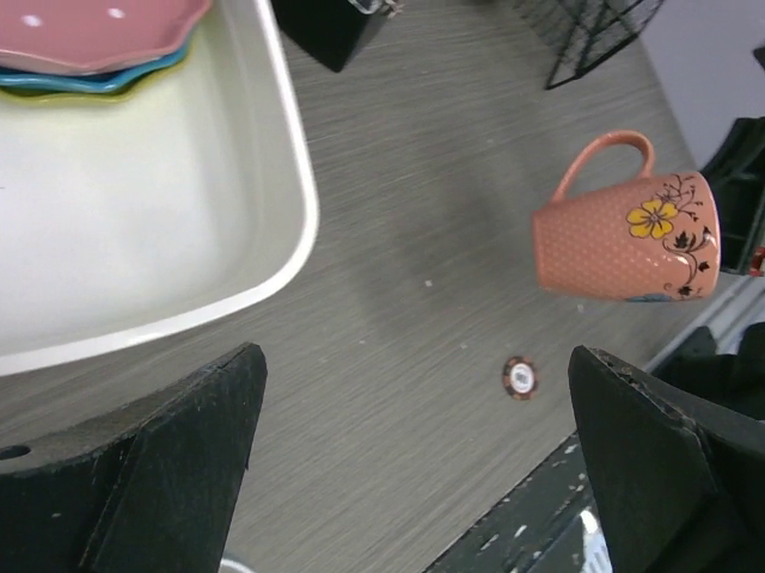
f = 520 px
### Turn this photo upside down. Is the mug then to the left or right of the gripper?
Left

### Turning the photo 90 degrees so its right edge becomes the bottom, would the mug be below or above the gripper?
Below

